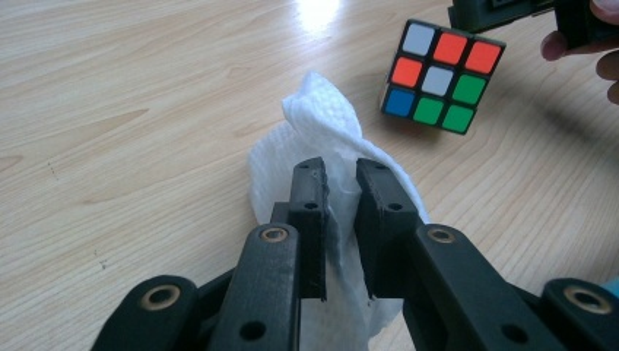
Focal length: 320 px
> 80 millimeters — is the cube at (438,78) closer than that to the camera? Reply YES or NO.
NO
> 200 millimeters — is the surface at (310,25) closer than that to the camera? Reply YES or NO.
NO
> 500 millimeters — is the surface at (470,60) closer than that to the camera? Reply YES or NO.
YES
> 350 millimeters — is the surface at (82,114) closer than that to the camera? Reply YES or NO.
YES
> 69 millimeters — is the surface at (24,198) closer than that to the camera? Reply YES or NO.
NO
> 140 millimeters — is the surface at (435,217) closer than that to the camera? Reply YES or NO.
NO
